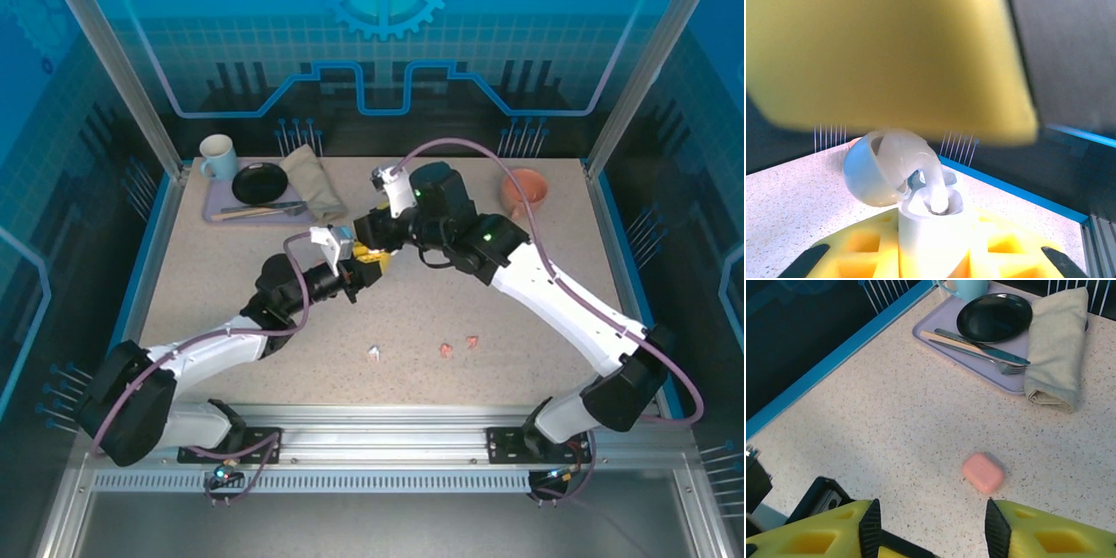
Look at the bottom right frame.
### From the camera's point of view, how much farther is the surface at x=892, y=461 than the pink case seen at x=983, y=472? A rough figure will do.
7 cm

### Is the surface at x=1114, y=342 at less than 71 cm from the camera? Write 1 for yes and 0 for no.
1

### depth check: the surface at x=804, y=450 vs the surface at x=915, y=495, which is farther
The surface at x=804, y=450

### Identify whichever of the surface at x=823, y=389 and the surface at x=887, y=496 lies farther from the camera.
The surface at x=823, y=389

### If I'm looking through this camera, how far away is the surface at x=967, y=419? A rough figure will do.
49 cm

